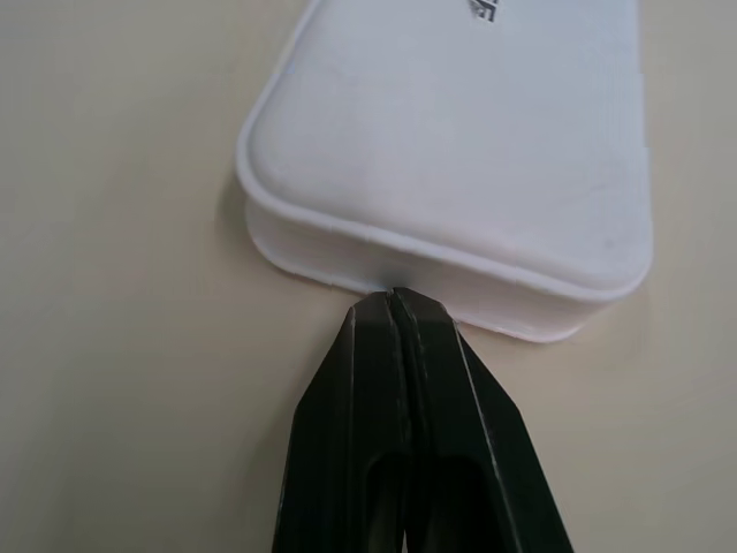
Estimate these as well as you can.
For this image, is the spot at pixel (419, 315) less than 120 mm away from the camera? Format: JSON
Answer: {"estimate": true}
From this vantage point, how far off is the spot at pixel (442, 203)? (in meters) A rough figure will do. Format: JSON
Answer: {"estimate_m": 0.09}
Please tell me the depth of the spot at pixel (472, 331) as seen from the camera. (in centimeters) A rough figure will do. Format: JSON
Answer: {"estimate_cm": 11}
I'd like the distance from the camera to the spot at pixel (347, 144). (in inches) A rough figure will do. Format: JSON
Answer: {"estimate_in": 4}
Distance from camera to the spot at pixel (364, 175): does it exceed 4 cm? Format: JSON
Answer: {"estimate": true}
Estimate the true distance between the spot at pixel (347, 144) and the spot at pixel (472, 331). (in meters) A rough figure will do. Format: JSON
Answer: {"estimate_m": 0.05}
